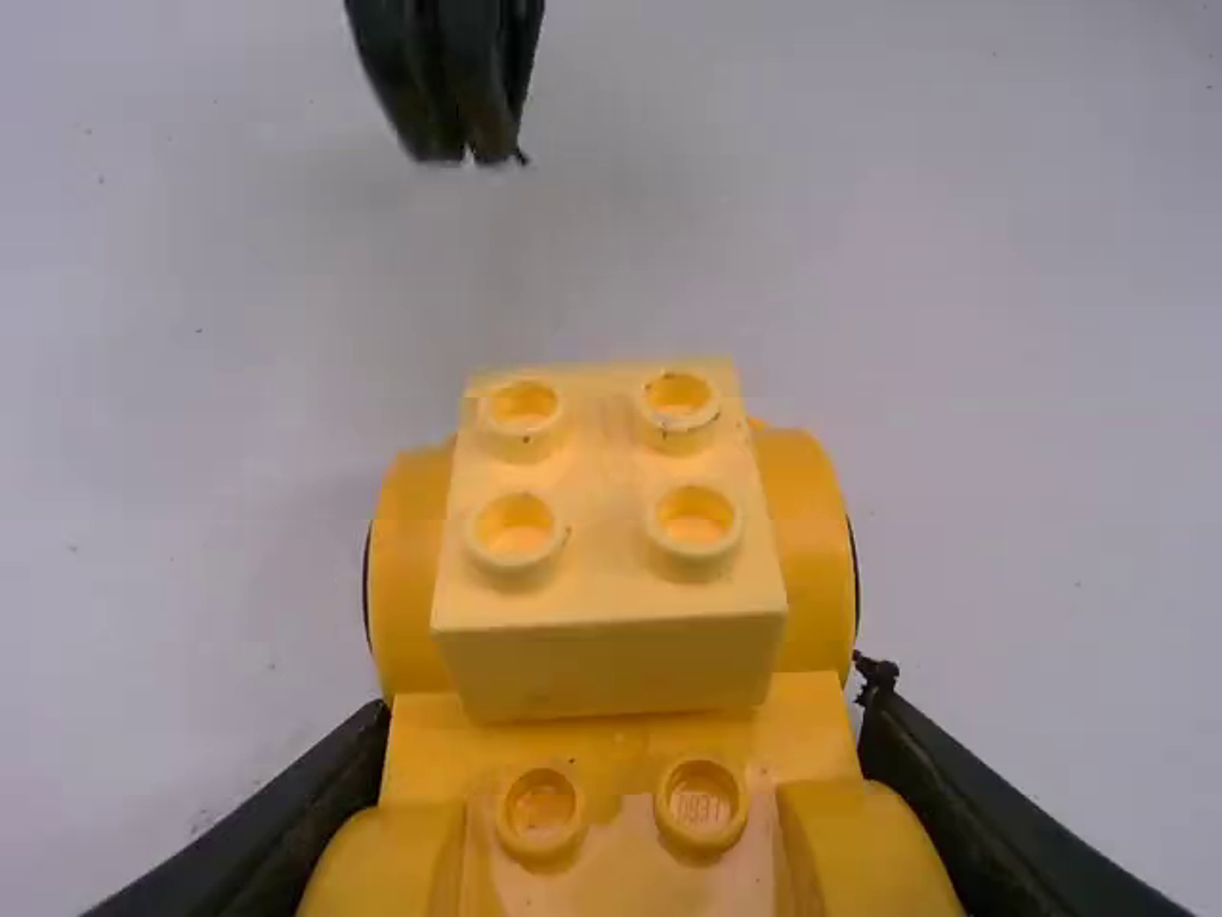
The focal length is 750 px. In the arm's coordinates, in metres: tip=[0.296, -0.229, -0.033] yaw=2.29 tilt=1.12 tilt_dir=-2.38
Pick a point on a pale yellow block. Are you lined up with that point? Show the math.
Pale yellow block: at (608, 660)
Spot straight below the gripper: (631, 736)
Error right in the picture: about 0.000 m
Error up in the picture: about -0.003 m
Picture right, in the arm's axes = (cos(yaw), sin(yaw)) = (cos(2.29), sin(2.29)) = (-0.659, 0.752)
Picture up, in the arm's axes = (-sin(yaw), cos(yaw)) = (-0.752, -0.659)
Move = error right * picture right + error up * picture up = 0.000 * (-0.659, 0.752) + (-0.003) * (-0.752, -0.659) = (0.002, 0.002) m
Target = tip + move = (0.296, -0.229) + (0.002, 0.002) = (0.298, -0.227) m
Length of the move = sqrt(0.002^2 + 0.002^2) = 0.003 m
Lined up (within 0.02 m)? 0.003 < 0.02, so yes
